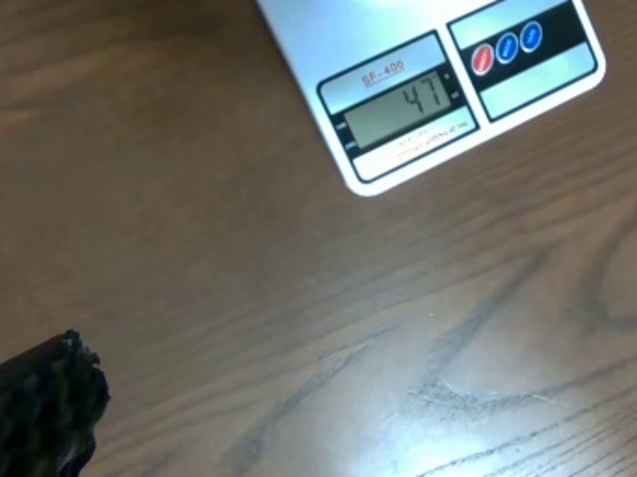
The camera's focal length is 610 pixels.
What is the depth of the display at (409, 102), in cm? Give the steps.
Physical size ≈ 5.2 cm
Endpoints: (351, 131), (443, 87)
Apparent size = √((443 − 351)² + (131 − 87)²) = 102 px
Distance = focal length × physical size / apparent size = 610 × 5.2 / 102 = 31.1 cm
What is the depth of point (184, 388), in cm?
29.9
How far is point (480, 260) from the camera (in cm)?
32.0
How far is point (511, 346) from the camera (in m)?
0.319
